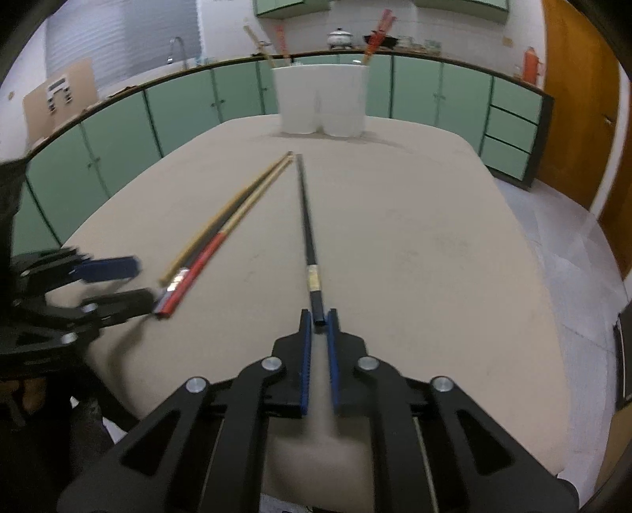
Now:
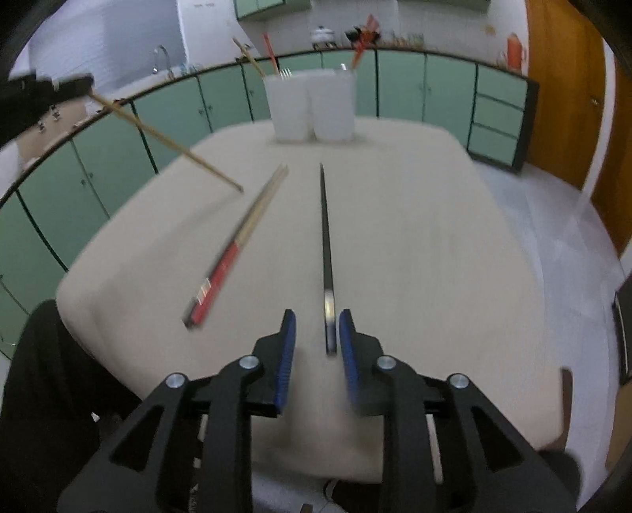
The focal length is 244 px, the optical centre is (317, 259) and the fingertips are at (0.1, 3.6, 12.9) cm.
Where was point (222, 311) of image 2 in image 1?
[196, 303]
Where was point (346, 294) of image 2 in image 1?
[337, 293]
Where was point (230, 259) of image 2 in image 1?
[212, 247]
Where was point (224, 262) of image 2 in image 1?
[206, 251]
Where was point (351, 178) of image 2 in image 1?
[356, 172]
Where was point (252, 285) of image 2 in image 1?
[231, 277]
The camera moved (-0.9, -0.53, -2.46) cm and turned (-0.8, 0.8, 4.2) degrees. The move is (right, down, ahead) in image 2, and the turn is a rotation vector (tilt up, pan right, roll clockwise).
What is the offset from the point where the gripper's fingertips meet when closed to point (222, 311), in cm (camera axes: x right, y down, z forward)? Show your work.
Same point in image 1: (196, 303)
Lens distortion: too large to triangulate
Depth by eye ≈ 16.6 cm
Right of the camera ≈ -7.0 cm
Down from the camera ≈ 3.8 cm
Offset = (right, down, depth) − fingertips = (-7.0, 3.8, 16.6) − (0.1, 3.6, 12.9) = (-7.1, 0.2, 3.7) cm
Would closing now pinch that exact spot? no
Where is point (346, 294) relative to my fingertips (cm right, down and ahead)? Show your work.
Same point in image 1: (337, 293)
Lens distortion: small
With the camera's turn undone = (337, 293) rotated by (0.8, -0.8, -4.2) degrees = (336, 288)
Parallax in x = 336 − 346 = -10 px
Pixels from centre = 336 − 317 = 19 px
Depth = (focal length × move right − pixels from centre × move ahead) / parallax = (244 × (-0.9) − 19 × (-2.46)) / (-10) = (-219.6 − (-46.74)) / (-10) = -172.86 / (-10) = 17.3 cm
Right of the camera = (x − centre x) × depth / focal length = (346 − 317) × 17.3 / 244 = 2.1 cm
Down from the camera = (y − centre y) × depth / focal length = (294 − 259) × 17.3 / 244 = 2.5 cm
Offset = (right, down, depth) − fingertips = (2.1, 2.5, 17.3) − (0.1, 3.6, 12.9) = (2.0, -1.1, 4.4) cm
Would closing now pinch that exact spot? no
